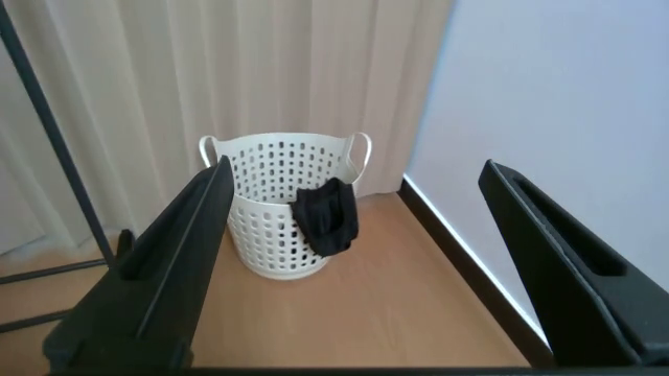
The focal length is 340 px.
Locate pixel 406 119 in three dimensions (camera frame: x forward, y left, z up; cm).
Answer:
(119.5, -26.7, 25.0)

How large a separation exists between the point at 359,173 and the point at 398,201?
1.782 ft

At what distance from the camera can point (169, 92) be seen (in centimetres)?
88.4

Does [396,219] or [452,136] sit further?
[396,219]

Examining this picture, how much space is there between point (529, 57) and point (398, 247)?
2.284ft

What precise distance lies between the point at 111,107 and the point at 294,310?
736 millimetres

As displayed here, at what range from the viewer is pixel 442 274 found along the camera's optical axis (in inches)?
43.73

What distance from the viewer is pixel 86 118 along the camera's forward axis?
2.761 ft

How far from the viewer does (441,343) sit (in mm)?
921

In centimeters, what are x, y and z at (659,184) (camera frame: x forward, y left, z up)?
(58.5, -57.9, 1.1)

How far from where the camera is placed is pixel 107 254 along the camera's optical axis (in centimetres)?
89.2

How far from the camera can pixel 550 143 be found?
0.76 meters

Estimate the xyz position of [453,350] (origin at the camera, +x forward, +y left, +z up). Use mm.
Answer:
(908, -332, -434)

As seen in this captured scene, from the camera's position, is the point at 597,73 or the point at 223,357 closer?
the point at 597,73

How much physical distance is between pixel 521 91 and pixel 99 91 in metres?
1.04

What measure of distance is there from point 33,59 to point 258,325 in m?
0.85

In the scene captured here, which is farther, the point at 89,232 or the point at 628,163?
the point at 89,232

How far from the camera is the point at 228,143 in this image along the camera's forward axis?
1.00m

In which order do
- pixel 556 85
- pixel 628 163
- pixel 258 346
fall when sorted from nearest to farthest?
pixel 628 163
pixel 556 85
pixel 258 346

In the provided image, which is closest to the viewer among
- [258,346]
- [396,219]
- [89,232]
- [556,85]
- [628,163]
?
[628,163]

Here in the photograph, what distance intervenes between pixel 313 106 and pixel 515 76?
1.847 feet

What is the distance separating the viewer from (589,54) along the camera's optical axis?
662 mm

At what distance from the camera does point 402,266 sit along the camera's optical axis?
3.678ft
